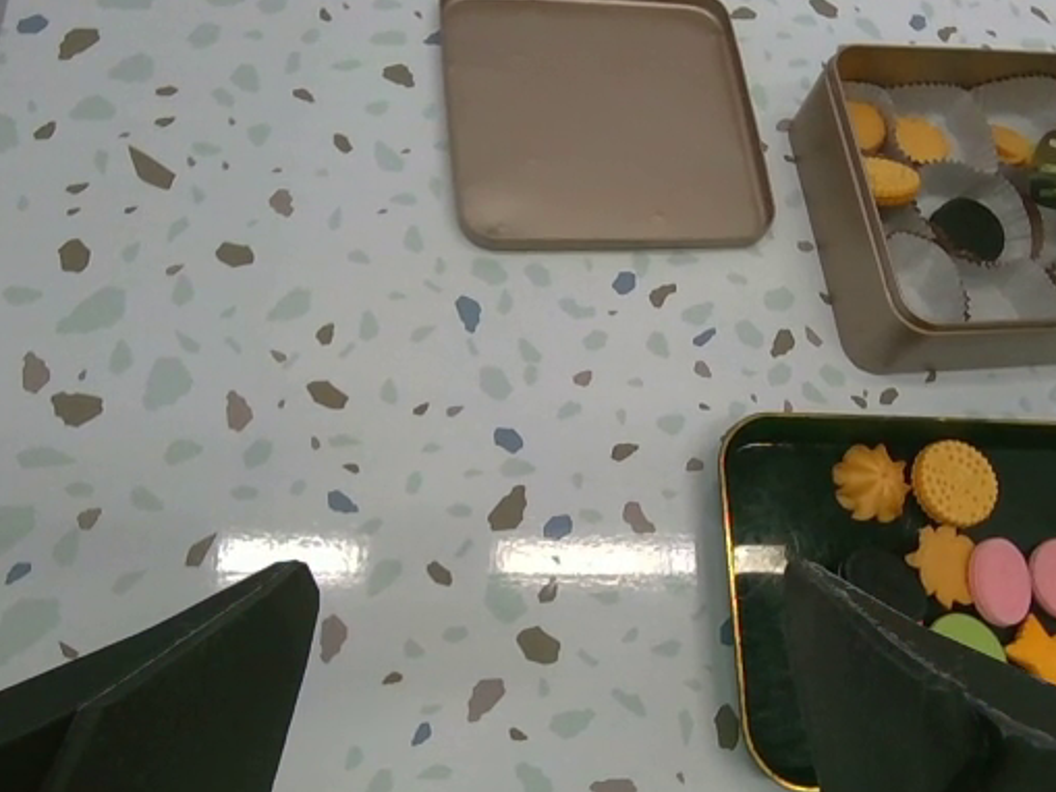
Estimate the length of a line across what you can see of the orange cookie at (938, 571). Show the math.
Actual size ≈ 3.7 cm
Opposite edges: (938, 527), (938, 600)
Size in pixels = 600 − 527 = 73 px
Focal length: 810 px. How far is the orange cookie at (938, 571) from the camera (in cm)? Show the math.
Depth = focal length × actual size / size in pixels = 810 × 3.7 / 73 = 41.1 cm
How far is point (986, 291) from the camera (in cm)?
48.1
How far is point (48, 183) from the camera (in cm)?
40.8
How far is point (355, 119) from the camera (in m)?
0.45
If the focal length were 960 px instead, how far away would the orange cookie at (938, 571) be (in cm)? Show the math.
Depth = focal length × actual size / size in pixels = 960 × 3.7 / 73 = 48.7 cm
